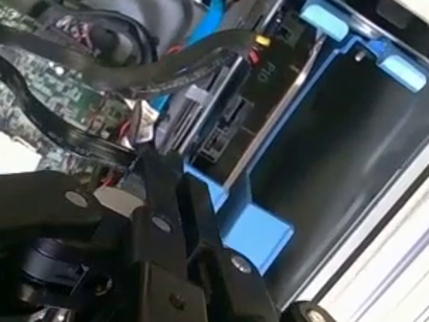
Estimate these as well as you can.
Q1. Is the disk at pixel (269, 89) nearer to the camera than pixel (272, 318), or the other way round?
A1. pixel (272, 318)

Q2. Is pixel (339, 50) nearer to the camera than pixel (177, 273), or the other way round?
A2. pixel (177, 273)

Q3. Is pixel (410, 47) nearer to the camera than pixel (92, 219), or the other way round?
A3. pixel (92, 219)

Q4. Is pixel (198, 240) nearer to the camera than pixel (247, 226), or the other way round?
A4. pixel (198, 240)

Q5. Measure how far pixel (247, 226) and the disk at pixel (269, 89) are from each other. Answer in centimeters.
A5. 5.3cm

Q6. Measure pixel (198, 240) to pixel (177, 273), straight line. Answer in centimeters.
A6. 2.7cm

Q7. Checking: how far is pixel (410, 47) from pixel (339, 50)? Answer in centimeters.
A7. 3.2cm

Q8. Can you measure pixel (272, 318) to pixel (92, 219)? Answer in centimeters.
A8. 4.1cm

